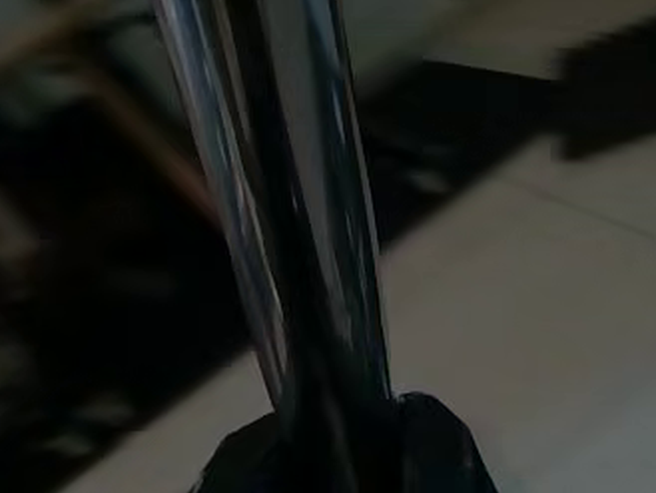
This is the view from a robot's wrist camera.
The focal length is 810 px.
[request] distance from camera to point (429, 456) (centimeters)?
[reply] 8.5
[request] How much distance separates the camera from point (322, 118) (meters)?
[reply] 0.083
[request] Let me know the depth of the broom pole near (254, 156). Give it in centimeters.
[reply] 8.4
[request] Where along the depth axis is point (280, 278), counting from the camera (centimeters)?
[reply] 8.8
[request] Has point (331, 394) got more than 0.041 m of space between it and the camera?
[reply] yes
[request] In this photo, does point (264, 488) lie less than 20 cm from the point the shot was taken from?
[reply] yes
